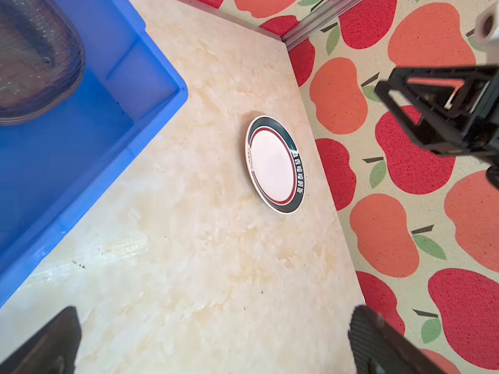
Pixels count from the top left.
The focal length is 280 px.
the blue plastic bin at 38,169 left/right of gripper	Left.
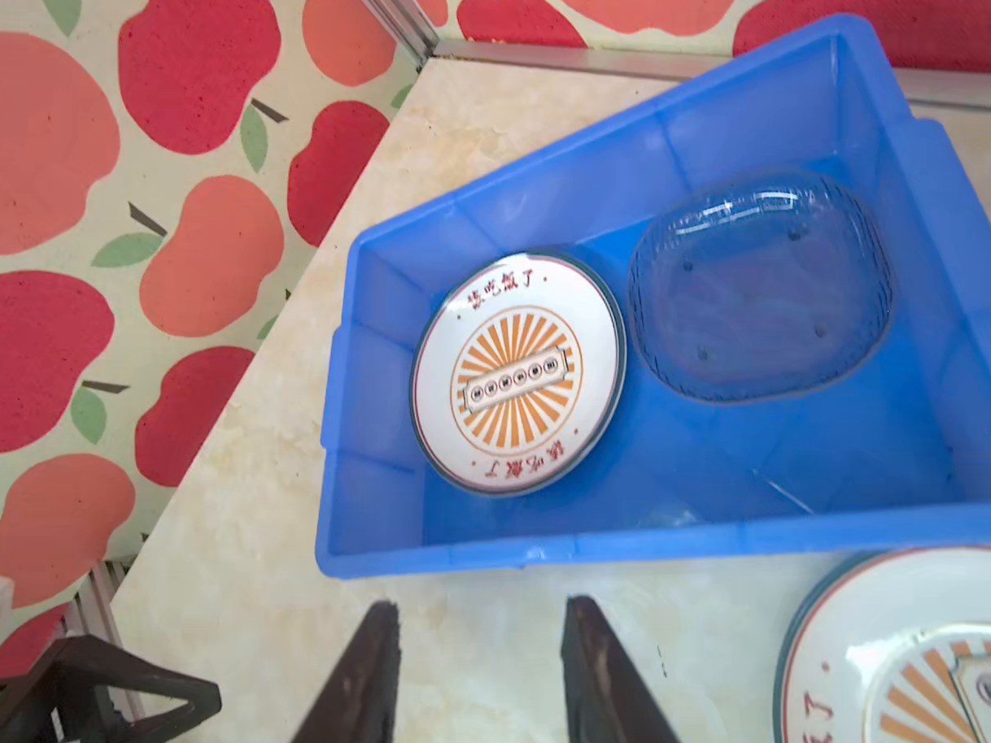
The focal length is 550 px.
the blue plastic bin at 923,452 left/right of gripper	Right.
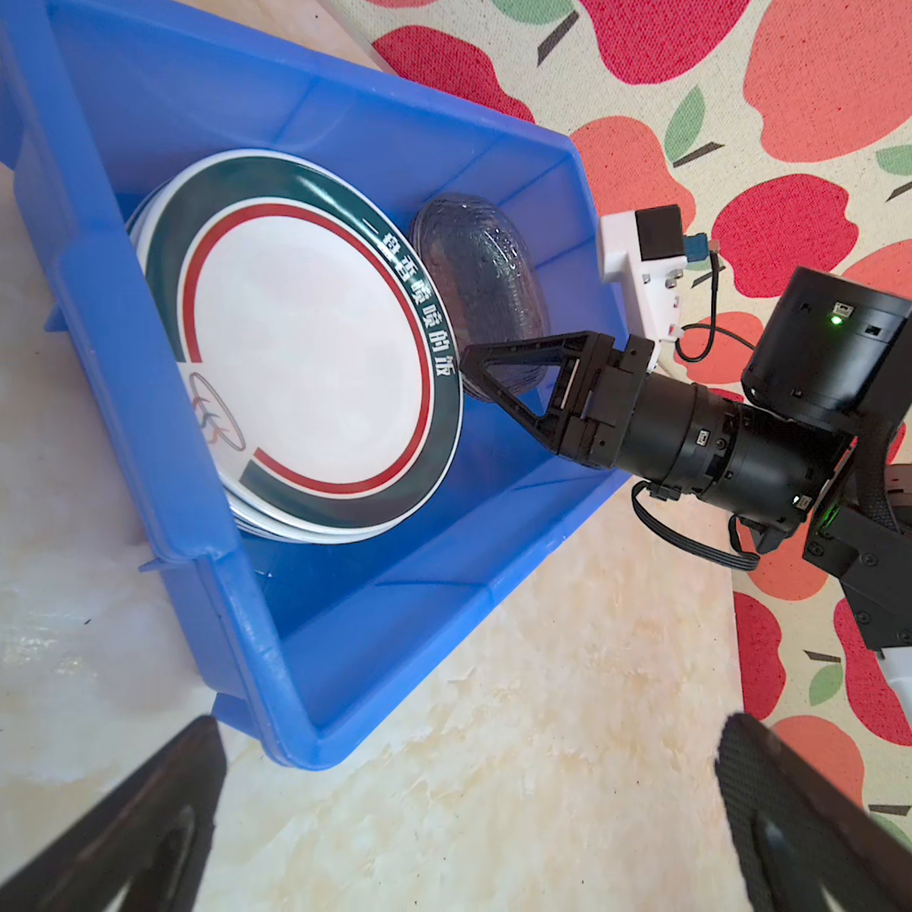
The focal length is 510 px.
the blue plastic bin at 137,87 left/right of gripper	Left.
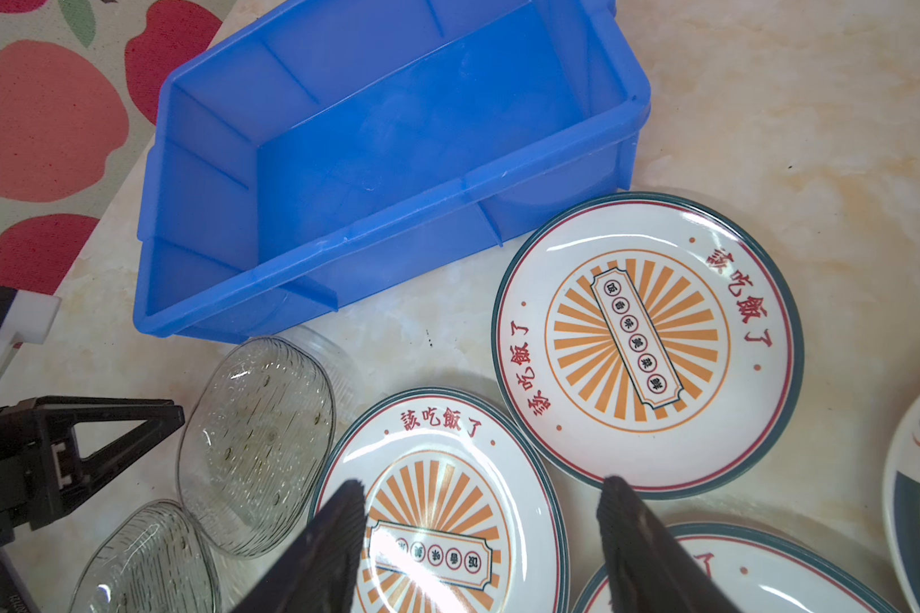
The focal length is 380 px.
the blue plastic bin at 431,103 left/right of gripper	Left.
